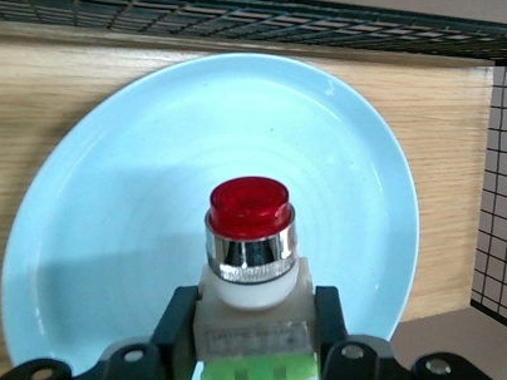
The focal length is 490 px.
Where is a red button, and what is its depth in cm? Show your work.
Location: (251, 210)
Edges: (211, 208), (291, 208)
Span in the image = 291 - 211 = 80 px
Physical span ≈ 2.3 cm
Distance = focal length · physical span / span in the image = 490 · 2.3 / 80 = 14.1 cm
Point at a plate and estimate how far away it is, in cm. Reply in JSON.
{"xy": [109, 231], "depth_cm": 20.4}
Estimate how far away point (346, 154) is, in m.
0.249
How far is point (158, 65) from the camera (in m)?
0.210
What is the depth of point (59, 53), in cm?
19.4
